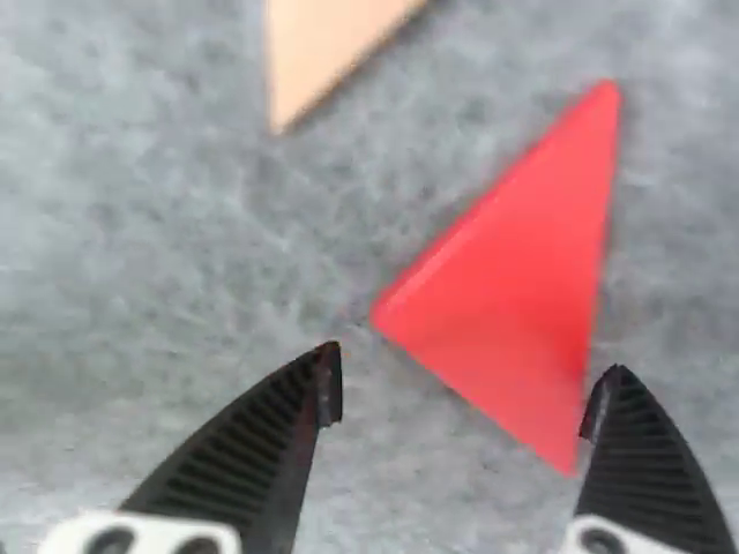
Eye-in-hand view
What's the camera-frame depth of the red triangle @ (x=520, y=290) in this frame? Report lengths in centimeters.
It's about 11.3 cm away.

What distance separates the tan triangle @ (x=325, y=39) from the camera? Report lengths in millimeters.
Estimated at 94 mm.

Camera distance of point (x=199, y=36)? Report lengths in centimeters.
Depth: 10.3 cm.

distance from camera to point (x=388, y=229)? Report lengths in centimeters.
Its depth is about 11.8 cm.

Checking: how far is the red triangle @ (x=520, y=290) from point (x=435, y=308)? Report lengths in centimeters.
It's about 1.9 cm.

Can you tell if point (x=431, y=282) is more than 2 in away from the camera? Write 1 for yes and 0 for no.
1

